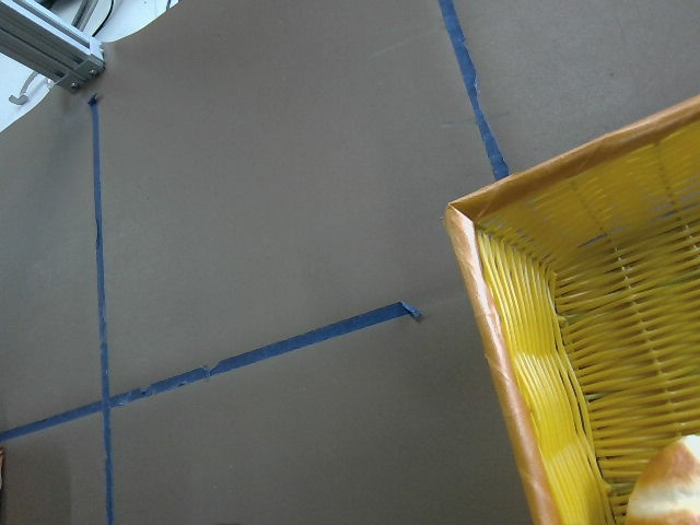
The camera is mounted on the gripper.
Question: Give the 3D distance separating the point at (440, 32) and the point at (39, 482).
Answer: 54.9 cm.

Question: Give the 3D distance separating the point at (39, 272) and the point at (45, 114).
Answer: 21.4 cm.

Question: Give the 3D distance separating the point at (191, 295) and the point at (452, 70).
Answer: 28.4 cm.

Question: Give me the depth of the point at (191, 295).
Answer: 44.7 cm.

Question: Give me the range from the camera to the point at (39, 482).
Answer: 49.1 cm.

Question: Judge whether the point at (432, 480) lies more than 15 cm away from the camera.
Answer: Yes.

